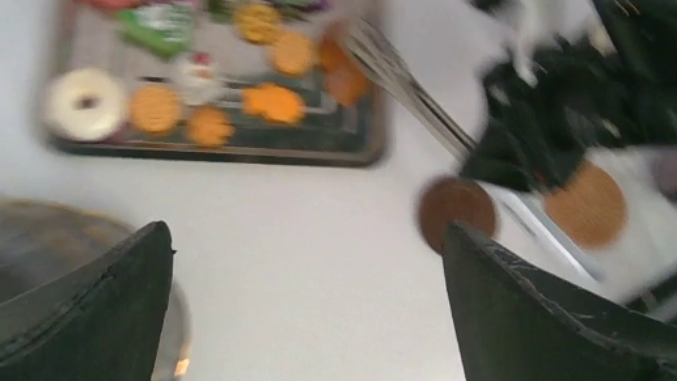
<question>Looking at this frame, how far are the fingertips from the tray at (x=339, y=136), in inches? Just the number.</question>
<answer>17.5</answer>
